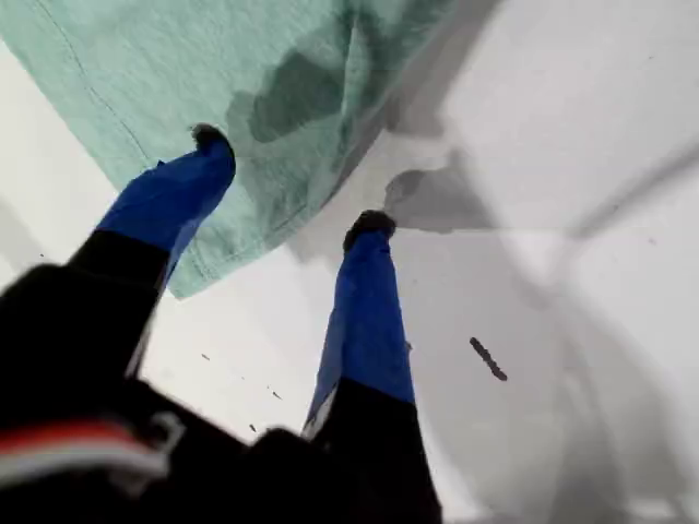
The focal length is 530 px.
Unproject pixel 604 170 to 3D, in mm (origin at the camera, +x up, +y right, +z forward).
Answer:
(20, 56, 116)

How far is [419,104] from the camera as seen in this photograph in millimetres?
126

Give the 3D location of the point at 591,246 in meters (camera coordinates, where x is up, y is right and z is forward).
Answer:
(0.004, 0.057, 0.126)

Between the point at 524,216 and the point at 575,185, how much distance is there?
13 mm

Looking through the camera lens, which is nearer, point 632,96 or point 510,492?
point 632,96

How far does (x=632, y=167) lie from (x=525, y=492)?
0.111 m

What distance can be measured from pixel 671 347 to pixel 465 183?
0.063 metres

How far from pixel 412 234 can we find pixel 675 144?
0.062 metres

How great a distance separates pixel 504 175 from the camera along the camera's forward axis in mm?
125

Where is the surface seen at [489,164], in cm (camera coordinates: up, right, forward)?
(2.3, 3.4, 12.5)

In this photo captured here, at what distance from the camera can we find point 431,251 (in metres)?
0.144

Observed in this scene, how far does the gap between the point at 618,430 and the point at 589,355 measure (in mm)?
26

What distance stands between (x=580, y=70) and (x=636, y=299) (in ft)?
0.181

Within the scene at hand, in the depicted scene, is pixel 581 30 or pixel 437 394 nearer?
pixel 581 30

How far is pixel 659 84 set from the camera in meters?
0.107

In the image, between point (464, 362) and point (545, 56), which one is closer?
point (545, 56)

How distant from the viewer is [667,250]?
0.120 meters

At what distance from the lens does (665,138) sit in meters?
0.109

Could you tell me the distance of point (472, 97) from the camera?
120 millimetres

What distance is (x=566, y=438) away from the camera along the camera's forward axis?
0.155 m

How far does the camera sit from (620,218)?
120 mm
